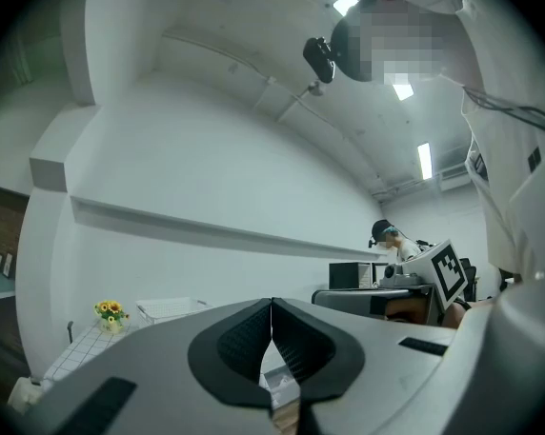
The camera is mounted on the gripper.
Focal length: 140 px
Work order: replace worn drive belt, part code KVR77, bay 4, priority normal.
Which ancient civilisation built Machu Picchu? Machu Picchu was built by the Inca.
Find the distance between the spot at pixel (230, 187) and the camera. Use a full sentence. In this image, the depth of the spot at pixel (230, 187) is roughly 1.16 metres.
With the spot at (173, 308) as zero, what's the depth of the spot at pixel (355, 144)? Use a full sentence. Subtracting the depth of the spot at (173, 308) from that of the spot at pixel (355, 144) gives 1.51 metres.
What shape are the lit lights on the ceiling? The ceiling lights are rectangular.
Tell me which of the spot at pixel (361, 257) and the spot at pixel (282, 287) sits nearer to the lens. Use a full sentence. Of the spot at pixel (361, 257) and the spot at pixel (282, 287), the camera is closer to the spot at pixel (282, 287).
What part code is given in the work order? KVR77
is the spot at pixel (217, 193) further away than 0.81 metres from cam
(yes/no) yes
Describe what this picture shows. A wide-angle view from a gripper with black fingers shows a white-walled room with a person in a dark cap, a black-and-white marker board, and a bunch of yellow flowers on a white grid-patterned surface.
